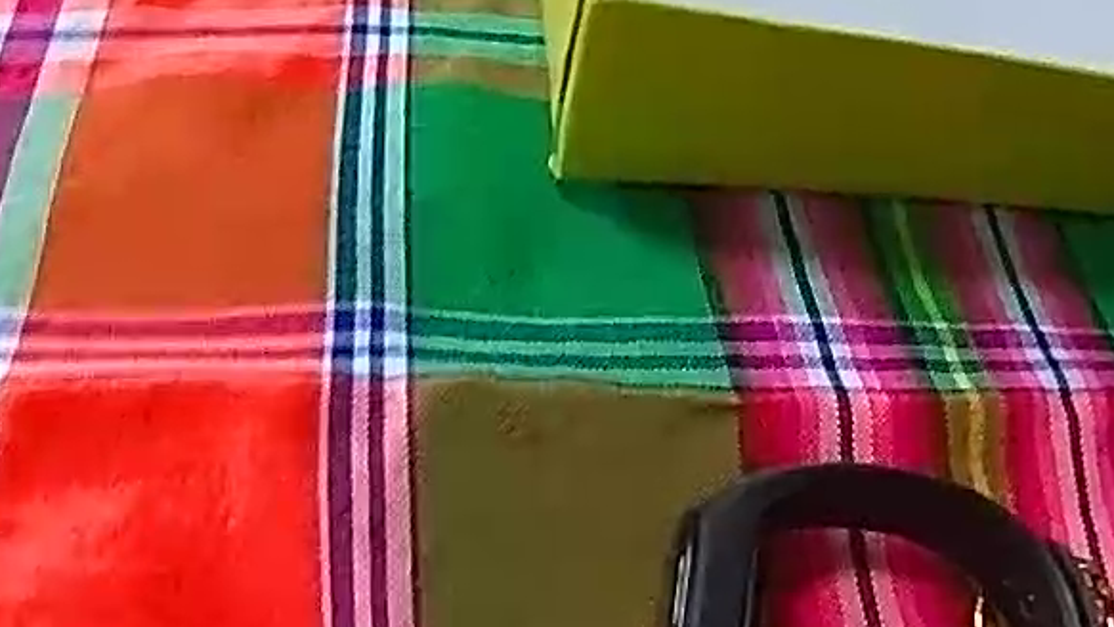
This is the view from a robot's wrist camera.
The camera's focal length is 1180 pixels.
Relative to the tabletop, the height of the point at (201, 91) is 0 millimetres.
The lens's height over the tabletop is 126 millimetres.
